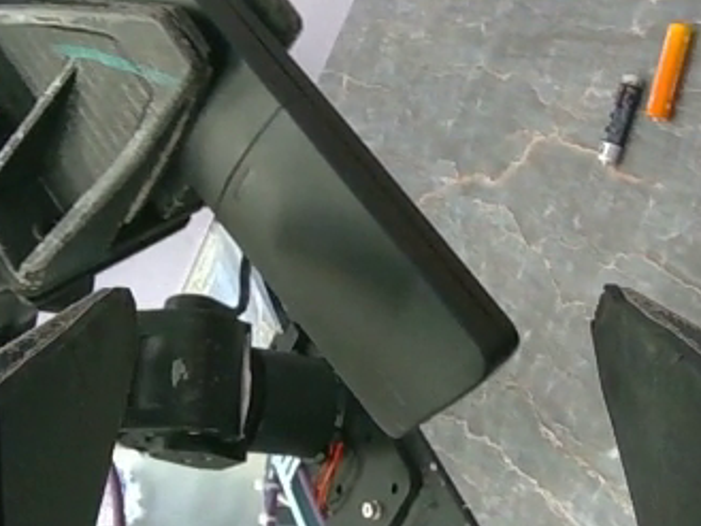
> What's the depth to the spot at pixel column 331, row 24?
Depth: 706 millimetres.
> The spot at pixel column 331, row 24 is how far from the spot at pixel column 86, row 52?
Around 577 millimetres, point to point.
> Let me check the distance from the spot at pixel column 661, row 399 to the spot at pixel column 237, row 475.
I get 567 millimetres.
